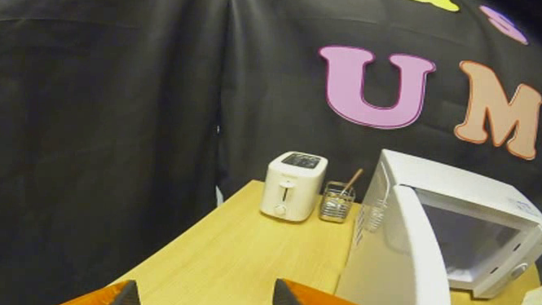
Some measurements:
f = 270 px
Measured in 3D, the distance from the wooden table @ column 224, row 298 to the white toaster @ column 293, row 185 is 31.4 centimeters.
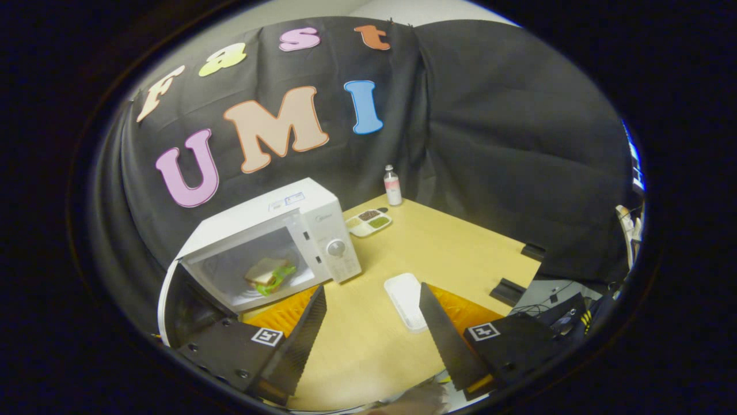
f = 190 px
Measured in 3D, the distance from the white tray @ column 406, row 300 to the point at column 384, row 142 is 76.2 centimeters.
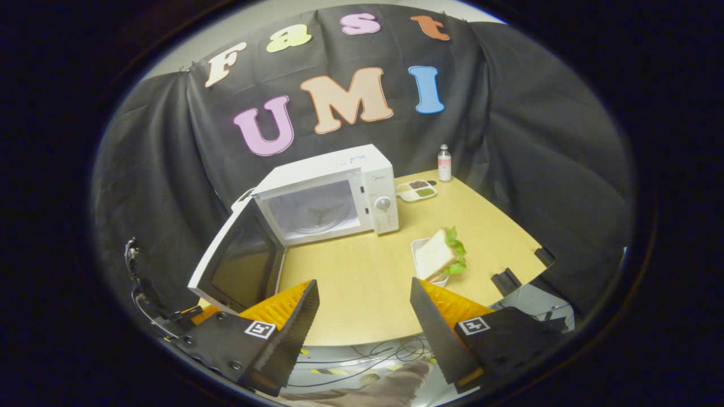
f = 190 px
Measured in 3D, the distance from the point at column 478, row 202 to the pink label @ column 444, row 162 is 25.9 centimeters.
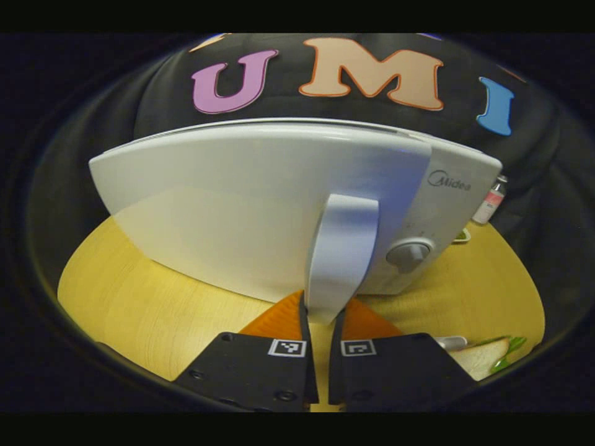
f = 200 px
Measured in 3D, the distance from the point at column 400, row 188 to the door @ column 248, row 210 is 7.9 centimeters.
